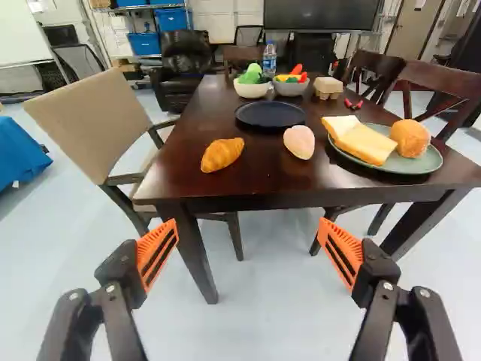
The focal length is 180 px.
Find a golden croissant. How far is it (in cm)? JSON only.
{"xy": [222, 152], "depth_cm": 39.6}
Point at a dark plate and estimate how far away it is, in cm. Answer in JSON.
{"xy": [264, 113], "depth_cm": 66.2}
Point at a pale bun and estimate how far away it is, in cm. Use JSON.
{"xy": [411, 135], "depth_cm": 41.3}
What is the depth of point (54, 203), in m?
1.312
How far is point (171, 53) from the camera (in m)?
2.563
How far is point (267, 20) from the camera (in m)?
2.858
